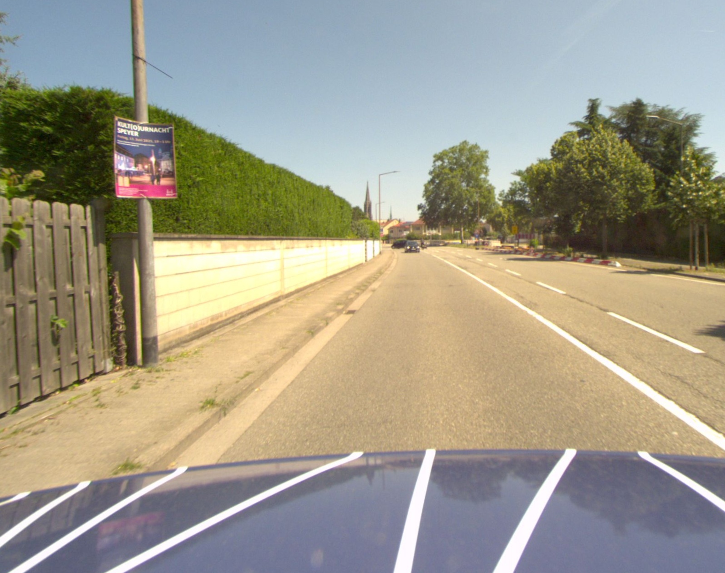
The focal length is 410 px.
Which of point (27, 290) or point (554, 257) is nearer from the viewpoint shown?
point (27, 290)

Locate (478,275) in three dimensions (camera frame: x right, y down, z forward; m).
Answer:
(4.76, -0.45, 16.13)

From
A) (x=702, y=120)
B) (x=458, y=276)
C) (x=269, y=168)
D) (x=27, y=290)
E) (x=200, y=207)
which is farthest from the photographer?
(x=702, y=120)

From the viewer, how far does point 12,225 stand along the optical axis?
4.22 m

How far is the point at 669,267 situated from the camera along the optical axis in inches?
596

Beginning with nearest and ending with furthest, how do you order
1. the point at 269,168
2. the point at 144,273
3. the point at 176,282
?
the point at 144,273
the point at 176,282
the point at 269,168

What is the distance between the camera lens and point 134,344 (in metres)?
5.19

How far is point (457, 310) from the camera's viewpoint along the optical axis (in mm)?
8744

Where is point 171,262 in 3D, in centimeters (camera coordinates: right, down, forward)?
(-252, -37, 620)

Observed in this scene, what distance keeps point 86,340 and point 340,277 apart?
516 inches

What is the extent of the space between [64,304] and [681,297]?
431 inches

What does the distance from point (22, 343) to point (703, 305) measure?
412 inches

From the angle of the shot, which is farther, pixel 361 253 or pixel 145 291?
pixel 361 253

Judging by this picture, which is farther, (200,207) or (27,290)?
(200,207)

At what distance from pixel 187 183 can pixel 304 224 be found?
7129 millimetres

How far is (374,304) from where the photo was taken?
11259mm

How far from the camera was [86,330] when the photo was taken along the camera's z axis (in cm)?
501

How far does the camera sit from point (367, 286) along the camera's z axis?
14.7 meters

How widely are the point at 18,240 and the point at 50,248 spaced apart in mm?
322

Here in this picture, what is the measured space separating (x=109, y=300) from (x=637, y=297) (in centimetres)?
993

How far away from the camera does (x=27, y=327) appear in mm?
4390

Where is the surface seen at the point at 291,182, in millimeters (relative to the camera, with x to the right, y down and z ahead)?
(-2174, -3396, 13681)

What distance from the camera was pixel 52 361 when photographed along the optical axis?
4.61 metres
